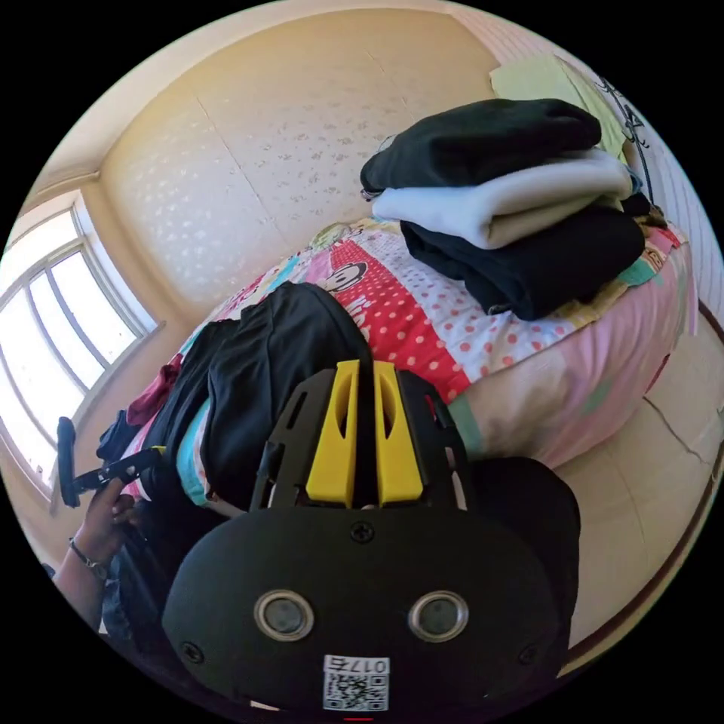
Calculate the distance from the surface at 271,203 to the surface at 308,225. A rough figure will do. Answer: About 0.4 m.
How far does the surface at 353,201 lie from the point of view of this shot? A rough figure will do. Answer: About 1.4 m.
If I'm looking through this camera, how far away is the surface at 268,212? A rough figure will do. Answer: About 1.3 m.
Could you estimate how far the surface at 271,203 is from the camera? A rough figure will do. Answer: About 1.3 m.
Report the depth value at the surface at 308,225. A rough figure will do. Answer: About 1.4 m.
Need to know the nearer one: the surface at 412,412 or the surface at 266,547. Answer: The surface at 266,547.
How long would a straight line from the surface at 412,412 to the surface at 353,201 be? A rough figure will do. Answer: About 1.8 m.
